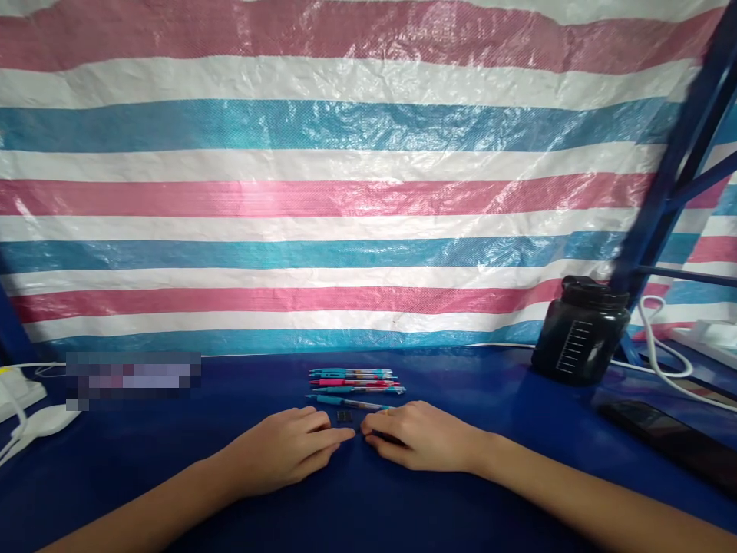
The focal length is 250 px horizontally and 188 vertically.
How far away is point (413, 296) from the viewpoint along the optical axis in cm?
53.2

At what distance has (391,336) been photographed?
21.40 inches

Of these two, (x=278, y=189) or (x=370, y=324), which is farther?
(x=370, y=324)

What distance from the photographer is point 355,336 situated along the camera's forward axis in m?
0.556

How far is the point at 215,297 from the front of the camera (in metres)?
0.494

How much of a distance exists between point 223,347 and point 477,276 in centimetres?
58.7

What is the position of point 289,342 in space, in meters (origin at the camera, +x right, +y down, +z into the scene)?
(-0.181, 0.199, 0.544)

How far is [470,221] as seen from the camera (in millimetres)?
496

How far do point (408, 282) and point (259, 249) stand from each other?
1.028 ft

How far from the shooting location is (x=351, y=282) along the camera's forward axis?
51.5 cm

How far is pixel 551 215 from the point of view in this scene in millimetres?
465

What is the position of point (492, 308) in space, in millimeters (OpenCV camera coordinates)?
(251, 86, 535)

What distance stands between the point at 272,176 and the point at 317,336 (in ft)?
1.420

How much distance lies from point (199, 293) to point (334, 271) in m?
0.296

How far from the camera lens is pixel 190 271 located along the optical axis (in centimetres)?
47.1

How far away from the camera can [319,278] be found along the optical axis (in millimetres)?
501

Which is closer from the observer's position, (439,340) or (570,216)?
(570,216)

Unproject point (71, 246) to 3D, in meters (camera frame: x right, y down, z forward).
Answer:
(-0.554, -0.075, 0.402)

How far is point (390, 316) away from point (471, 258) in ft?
0.742

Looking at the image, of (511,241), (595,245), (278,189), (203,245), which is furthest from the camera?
(595,245)

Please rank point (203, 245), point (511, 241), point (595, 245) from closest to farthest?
point (203, 245)
point (511, 241)
point (595, 245)

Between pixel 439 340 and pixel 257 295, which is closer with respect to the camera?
pixel 257 295

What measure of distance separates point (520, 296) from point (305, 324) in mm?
459
